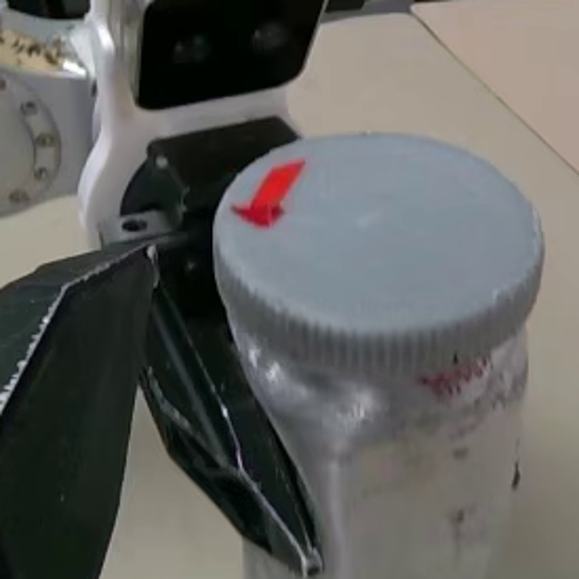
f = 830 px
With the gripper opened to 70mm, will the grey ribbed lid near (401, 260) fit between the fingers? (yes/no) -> yes
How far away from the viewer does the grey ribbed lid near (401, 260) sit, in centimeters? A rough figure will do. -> 11cm
